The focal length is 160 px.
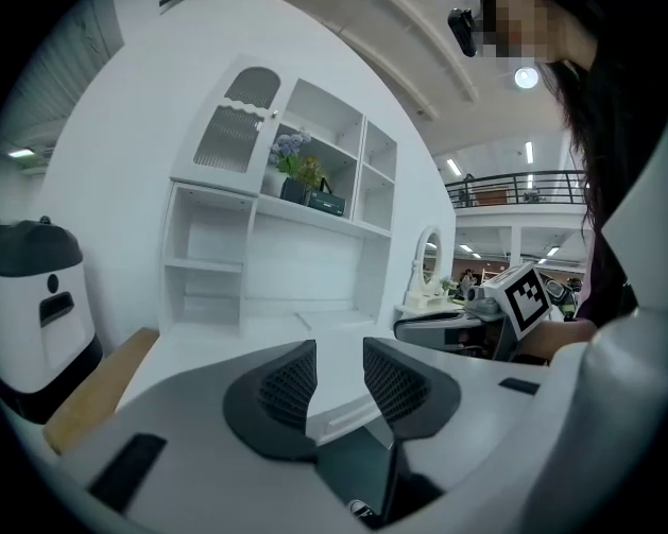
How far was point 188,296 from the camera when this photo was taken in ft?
1.861

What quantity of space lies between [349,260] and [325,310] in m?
0.357

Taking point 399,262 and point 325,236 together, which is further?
point 399,262

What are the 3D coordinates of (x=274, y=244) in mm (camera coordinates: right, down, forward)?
(-300, -112, 778)

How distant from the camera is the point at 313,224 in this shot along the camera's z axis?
0.846 m

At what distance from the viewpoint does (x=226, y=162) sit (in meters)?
0.410

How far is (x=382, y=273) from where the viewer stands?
0.914 meters

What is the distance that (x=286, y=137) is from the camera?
0.472m

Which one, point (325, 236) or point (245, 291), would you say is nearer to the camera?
point (245, 291)

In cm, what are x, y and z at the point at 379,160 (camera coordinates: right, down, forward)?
(31.0, -72.1, 94.7)

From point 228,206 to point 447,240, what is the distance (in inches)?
98.15

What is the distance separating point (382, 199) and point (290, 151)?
2.044ft

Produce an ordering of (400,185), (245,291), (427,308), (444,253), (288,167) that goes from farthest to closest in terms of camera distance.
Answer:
(444,253), (427,308), (400,185), (245,291), (288,167)

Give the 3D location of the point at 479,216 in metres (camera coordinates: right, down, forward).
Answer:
(3.476, -1.205, 2.950)

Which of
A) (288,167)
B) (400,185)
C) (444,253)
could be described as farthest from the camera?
(444,253)

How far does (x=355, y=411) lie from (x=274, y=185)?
3.118 ft

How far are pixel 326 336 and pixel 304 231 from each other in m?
0.545

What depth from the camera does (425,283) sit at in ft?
5.180

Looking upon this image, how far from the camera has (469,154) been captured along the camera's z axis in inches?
141.17

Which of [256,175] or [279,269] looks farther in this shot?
[279,269]

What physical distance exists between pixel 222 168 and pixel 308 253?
22.71 inches

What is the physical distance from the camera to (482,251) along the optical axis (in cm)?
498.2

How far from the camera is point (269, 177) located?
704 mm
